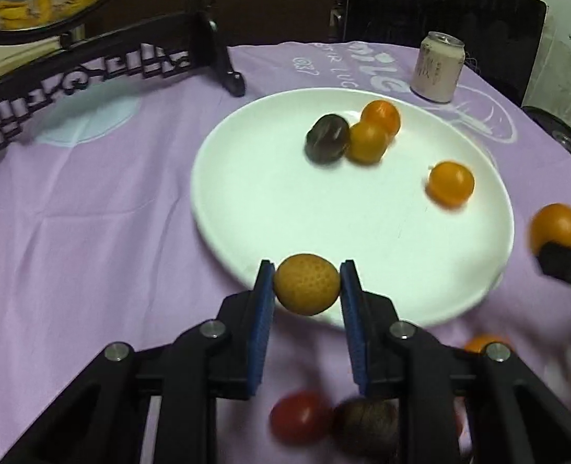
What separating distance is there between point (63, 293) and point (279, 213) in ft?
0.575

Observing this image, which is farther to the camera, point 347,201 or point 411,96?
point 411,96

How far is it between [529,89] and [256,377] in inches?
69.93

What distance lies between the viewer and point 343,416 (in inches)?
5.64

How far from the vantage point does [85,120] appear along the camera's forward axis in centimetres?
32.5

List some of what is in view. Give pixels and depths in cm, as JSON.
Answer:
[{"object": "orange", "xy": [557, 227], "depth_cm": 12.0}, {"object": "dimpled yellow fruit", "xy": [307, 284], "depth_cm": 11.4}, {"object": "white plate", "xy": [254, 190], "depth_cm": 25.3}, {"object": "pale can", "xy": [438, 66], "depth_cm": 34.3}, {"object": "purple-clothed counter", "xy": [71, 221], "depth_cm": 23.0}]

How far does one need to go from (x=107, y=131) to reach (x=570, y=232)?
16.25 inches

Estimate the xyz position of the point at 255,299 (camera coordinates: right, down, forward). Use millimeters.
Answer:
(-10, 22, 103)

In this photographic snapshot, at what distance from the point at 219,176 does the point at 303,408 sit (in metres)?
0.173

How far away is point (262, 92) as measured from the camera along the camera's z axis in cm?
36.6

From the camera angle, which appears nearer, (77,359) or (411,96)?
(77,359)

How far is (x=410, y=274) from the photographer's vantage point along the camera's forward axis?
0.211 m

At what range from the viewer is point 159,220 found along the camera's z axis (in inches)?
9.29

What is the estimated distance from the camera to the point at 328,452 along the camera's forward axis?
14.5 centimetres

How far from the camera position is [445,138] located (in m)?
0.283

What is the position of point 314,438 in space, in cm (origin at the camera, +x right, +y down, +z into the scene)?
(1.2, 10.1, 13.3)

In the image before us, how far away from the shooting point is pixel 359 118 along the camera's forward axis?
31.2 centimetres

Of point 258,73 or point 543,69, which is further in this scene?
point 543,69
